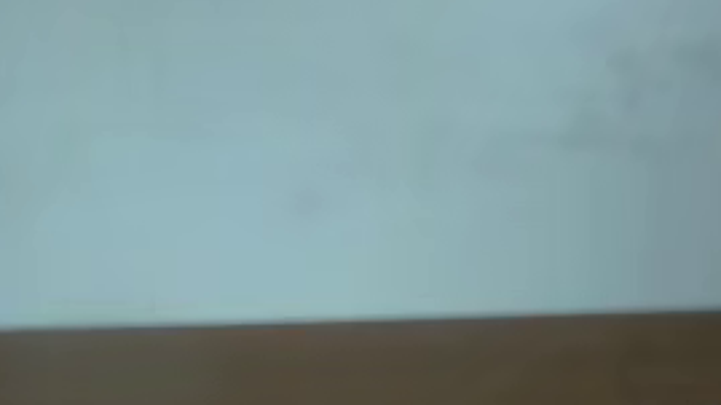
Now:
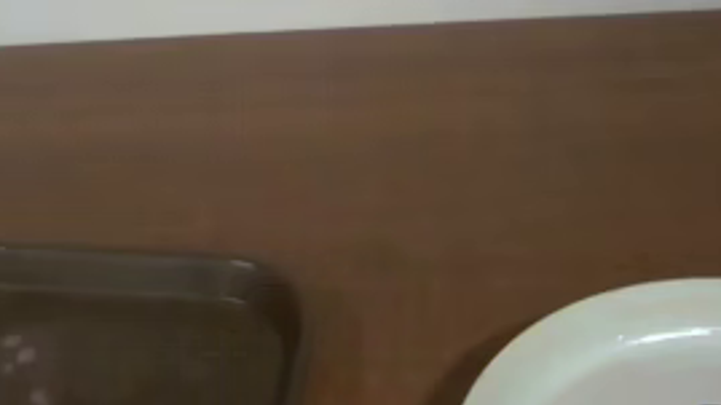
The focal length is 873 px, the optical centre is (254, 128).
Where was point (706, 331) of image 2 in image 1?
out of view
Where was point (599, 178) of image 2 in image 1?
out of view
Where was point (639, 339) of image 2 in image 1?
out of view
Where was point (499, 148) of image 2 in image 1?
out of view
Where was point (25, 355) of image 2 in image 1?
out of view
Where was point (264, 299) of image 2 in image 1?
out of view
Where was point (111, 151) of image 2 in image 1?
out of view
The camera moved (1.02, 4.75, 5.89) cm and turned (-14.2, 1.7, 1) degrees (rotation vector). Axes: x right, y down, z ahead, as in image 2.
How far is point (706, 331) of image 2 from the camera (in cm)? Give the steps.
Same point in image 1: out of view, so can't triangulate
Depth ≈ 31.1 cm
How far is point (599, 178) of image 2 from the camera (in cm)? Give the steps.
Same point in image 1: out of view, so can't triangulate
Depth ≈ 43.5 cm
